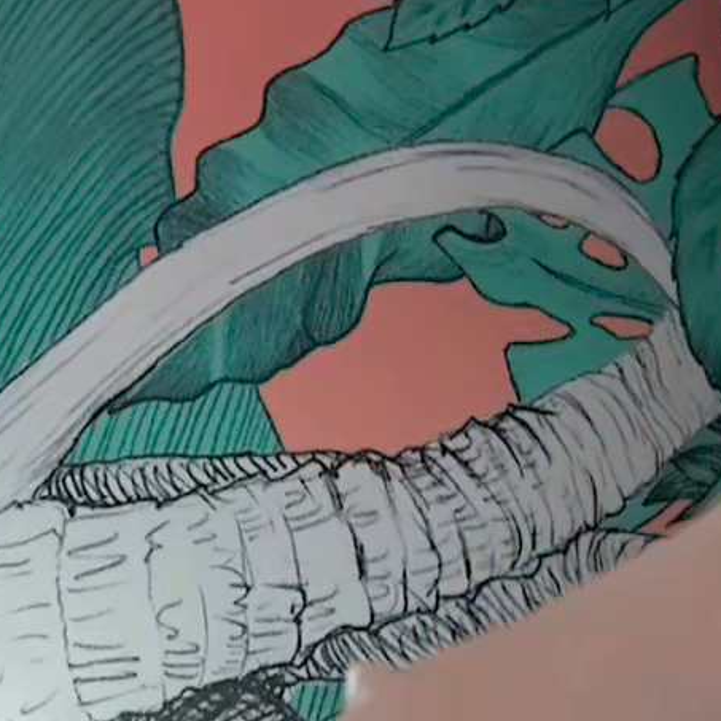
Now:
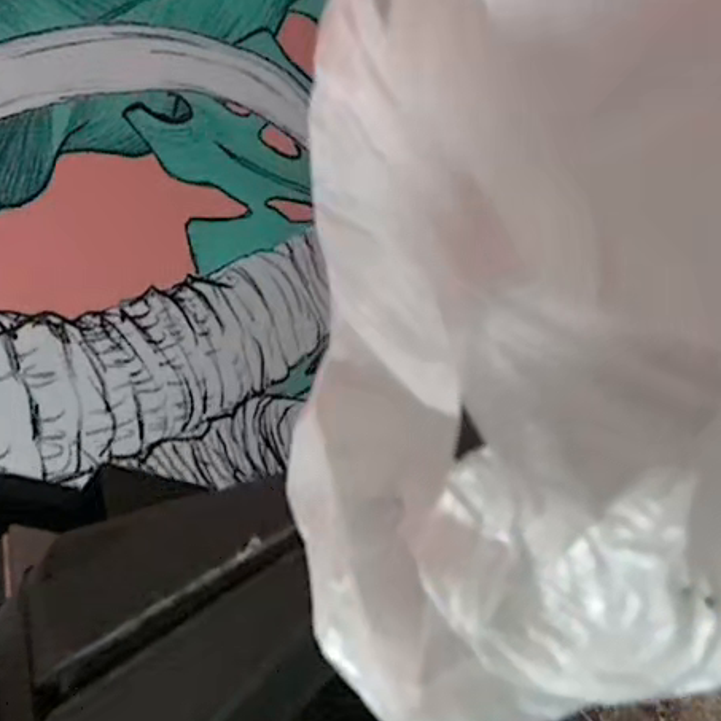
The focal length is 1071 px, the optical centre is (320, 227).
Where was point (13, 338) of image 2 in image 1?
[334, 477]
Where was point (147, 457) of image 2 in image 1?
[475, 597]
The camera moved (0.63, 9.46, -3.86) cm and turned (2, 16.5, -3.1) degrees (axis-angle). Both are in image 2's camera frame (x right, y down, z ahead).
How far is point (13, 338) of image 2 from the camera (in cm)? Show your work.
Same point in image 1: (334, 477)
Lens distortion: small, but non-square pixels can throw off triangulation
Depth by eye: about 64.4 cm
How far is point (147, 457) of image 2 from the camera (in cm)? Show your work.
Same point in image 1: (475, 597)
Lens distortion: small, but non-square pixels can throw off triangulation
Depth by eye: about 66.5 cm
